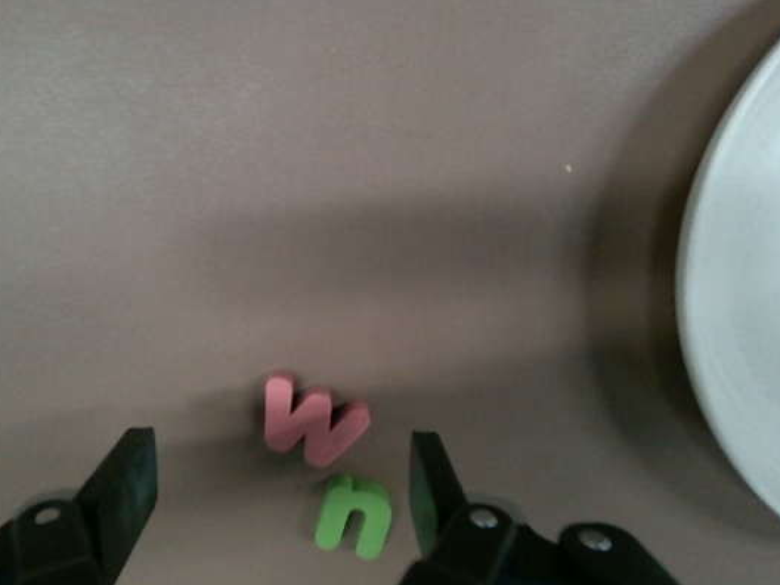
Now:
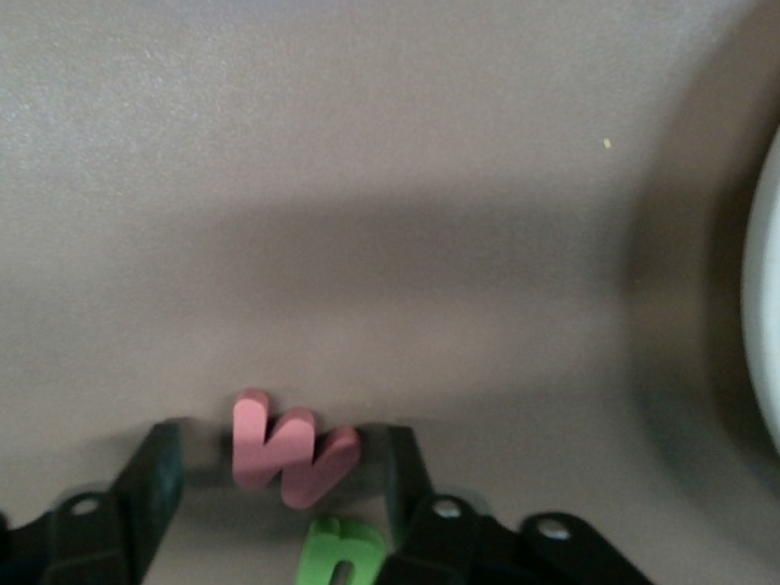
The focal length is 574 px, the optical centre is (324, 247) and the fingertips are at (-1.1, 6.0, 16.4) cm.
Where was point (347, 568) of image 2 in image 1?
[359, 516]
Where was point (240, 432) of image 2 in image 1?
[270, 405]
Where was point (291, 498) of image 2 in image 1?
[312, 458]
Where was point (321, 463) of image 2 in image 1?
[337, 429]
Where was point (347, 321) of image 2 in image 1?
[359, 313]
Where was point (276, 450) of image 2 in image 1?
[300, 419]
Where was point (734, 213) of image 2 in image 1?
[674, 223]
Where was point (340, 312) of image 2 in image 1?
[352, 306]
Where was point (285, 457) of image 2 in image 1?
[307, 425]
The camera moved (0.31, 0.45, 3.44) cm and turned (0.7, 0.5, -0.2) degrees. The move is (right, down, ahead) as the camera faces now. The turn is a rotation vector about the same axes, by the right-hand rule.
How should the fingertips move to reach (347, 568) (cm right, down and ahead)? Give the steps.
Match in image 1: (359, 516)
Lens distortion: small
With the camera's turn undone = (359, 516) rotated by (-0.7, -0.5, 0.2) degrees = (353, 525)
Parallax in y = 525 - 568 = -43 px
Pixels from centre = 525 - 247 = 278 px
Depth = (focal length · move down - pixels from centre · move ahead) / parallax = (574 · 0.45 - 278 · 3.44) / (-43) = (258.3 - 956.32) / (-43) = -698.02 / (-43) = 16.2 cm
Right of the camera = (x - centre x) · depth / focal length = (347 - 324) · 16.2 / 574 = 0.6 cm
Down from the camera = (y - centre y) · depth / focal length = (568 - 247) · 16.2 / 574 = 9.1 cm
Offset = (right, down, depth) - fingertips = (0.6, 9.1, 16.2) - (-1.1, 6.0, 16.4) = (1.7, 3.1, -0.2) cm
Between the fingers? no
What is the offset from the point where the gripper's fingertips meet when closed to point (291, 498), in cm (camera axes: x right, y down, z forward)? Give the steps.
Match in image 1: (312, 458)
Lens distortion: small
With the camera's turn undone = (312, 458) rotated by (-0.7, -0.5, 0.2) degrees = (306, 466)
Parallax in y = 466 - 498 = -32 px
Pixels from centre = 466 - 247 = 219 px
Depth = (focal length · move down - pixels from centre · move ahead) / parallax = (574 · 0.45 - 219 · 3.44) / (-32) = (258.3 - 753.36) / (-32) = -495.06 / (-32) = 15.5 cm
Right of the camera = (x - centre x) · depth / focal length = (291 - 324) · 15.5 / 574 = -0.9 cm
Down from the camera = (y - centre y) · depth / focal length = (498 - 247) · 15.5 / 574 = 6.8 cm
Offset = (right, down, depth) - fingertips = (-0.9, 6.8, 15.5) - (-1.1, 6.0, 16.4) = (0.2, 0.8, -0.9) cm
Between the fingers? yes
